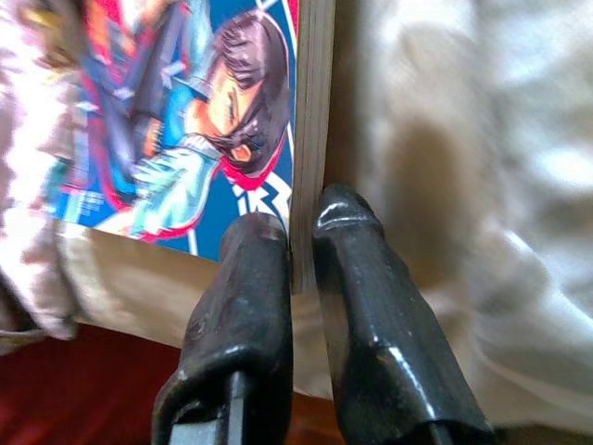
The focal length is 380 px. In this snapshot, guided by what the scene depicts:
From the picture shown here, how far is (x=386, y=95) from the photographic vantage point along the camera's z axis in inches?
3.97

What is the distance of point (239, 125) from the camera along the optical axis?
0.13 meters

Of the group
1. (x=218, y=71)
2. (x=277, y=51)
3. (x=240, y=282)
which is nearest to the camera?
(x=240, y=282)

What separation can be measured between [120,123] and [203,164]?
0.08 meters

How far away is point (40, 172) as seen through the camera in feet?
0.84

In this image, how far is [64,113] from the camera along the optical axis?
24.5 centimetres

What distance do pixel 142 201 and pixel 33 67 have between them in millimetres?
177

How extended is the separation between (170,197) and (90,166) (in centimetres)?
8.8

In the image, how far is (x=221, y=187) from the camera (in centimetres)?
13.9

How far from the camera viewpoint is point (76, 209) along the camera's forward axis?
22.4 centimetres

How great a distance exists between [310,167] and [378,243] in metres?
0.03

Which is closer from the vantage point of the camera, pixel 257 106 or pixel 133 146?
pixel 257 106

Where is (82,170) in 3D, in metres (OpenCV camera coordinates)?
(-0.126, -0.028, 0.222)

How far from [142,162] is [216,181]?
0.06 meters

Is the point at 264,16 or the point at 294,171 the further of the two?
the point at 264,16

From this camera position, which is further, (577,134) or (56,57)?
(56,57)

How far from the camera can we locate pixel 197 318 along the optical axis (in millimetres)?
61

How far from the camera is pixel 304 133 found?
0.09 m

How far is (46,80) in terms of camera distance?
259 millimetres

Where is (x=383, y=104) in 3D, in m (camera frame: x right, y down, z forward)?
(0.025, -0.031, 0.103)

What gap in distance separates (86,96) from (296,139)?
0.19 m

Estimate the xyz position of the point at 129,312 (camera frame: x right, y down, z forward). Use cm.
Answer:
(-10.6, 6.2, 23.9)

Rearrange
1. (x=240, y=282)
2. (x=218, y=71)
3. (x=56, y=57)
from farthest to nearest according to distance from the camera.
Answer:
(x=56, y=57) → (x=218, y=71) → (x=240, y=282)
